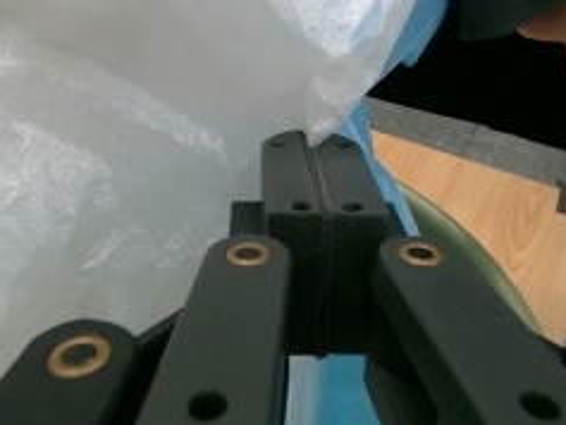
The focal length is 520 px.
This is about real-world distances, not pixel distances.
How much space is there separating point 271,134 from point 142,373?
0.074 meters

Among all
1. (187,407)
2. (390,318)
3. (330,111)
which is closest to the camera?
(187,407)

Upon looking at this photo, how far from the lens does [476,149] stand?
147.5 centimetres

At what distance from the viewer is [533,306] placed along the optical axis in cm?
41.3

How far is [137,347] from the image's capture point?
0.200 feet

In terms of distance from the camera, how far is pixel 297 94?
11.8 centimetres

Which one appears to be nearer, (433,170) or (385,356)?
(385,356)

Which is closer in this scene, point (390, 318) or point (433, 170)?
point (390, 318)

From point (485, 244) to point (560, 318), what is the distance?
0.278 ft

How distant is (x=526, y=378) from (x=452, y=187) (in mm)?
485

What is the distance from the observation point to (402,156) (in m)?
0.554

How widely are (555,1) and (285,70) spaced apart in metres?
0.075

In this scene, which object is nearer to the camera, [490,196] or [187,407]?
[187,407]

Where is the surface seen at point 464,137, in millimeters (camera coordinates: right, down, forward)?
(526, -219, 1502)

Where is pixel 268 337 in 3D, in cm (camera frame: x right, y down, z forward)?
(-0.2, 1.4, 6.0)

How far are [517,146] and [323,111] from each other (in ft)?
5.042

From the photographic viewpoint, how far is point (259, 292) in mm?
68

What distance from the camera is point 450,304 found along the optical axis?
0.219 feet

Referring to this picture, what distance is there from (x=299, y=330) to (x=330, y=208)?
0.071 ft

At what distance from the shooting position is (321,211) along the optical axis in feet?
0.277

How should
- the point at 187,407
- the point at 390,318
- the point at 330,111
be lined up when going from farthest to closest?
1. the point at 330,111
2. the point at 390,318
3. the point at 187,407

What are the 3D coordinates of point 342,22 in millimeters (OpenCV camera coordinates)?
(13, -41, 110)

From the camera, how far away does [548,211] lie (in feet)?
1.617
